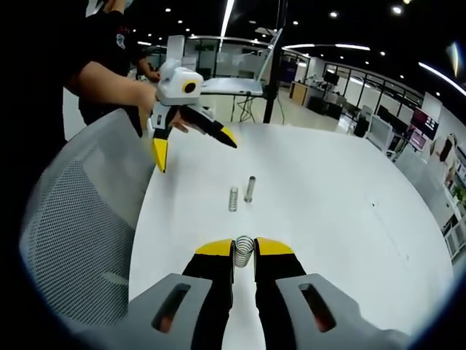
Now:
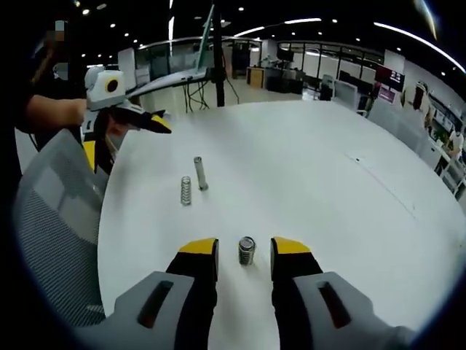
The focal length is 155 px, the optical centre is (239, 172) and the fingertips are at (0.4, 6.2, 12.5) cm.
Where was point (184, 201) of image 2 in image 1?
[231, 207]
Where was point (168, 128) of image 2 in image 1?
[235, 143]
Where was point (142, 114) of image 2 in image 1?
[212, 122]
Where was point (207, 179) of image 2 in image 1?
[252, 193]
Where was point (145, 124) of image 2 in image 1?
[213, 131]
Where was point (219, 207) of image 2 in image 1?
[258, 219]
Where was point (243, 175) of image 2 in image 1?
[281, 197]
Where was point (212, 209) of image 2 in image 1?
[253, 219]
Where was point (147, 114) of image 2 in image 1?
[218, 124]
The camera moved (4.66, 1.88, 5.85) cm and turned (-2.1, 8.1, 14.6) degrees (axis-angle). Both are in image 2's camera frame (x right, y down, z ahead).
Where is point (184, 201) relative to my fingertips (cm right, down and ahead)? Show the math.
Same point in image 1: (231, 207)
Lens distortion: too large to triangulate
Depth by eye ≈ 22.6 cm
Right of the camera ≈ -8.5 cm
Down from the camera ≈ 4.5 cm
From the fingertips = (right, down, depth) - fingertips = (-8.5, 4.5, 22.6) - (0.4, 6.2, 12.5) = (-8.9, -1.7, 10.1) cm
Between the fingers? no
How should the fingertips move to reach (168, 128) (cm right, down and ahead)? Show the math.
Same point in image 1: (235, 143)
Lens distortion: too large to triangulate
Depth by eye ≈ 25.5 cm
Right of the camera ≈ -12.9 cm
Down from the camera ≈ -8.0 cm
From the fingertips = (right, down, depth) - fingertips = (-12.9, -8.0, 25.5) - (0.4, 6.2, 12.5) = (-13.3, -14.2, 13.0) cm
Between the fingers? no
